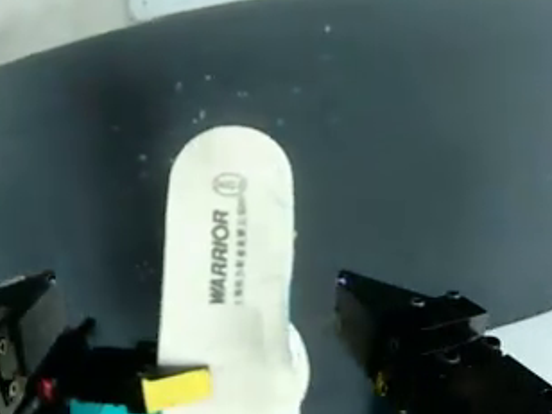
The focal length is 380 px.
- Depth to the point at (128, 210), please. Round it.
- 39 centimetres
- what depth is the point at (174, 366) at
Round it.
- 20 centimetres
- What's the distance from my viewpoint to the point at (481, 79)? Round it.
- 32 centimetres
